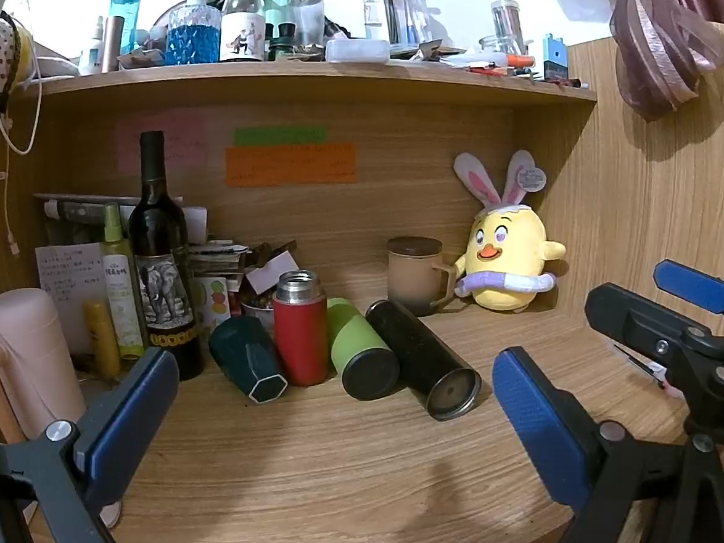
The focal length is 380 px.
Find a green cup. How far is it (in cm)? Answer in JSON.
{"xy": [365, 362], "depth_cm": 37.8}
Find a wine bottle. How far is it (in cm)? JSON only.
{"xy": [159, 240], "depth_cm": 38.0}
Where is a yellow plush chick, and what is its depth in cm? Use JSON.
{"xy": [505, 257], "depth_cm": 55.2}
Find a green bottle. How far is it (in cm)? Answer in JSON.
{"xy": [118, 265], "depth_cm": 39.7}
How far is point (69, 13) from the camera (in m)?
0.44
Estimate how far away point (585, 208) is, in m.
0.50
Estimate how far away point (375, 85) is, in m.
0.42
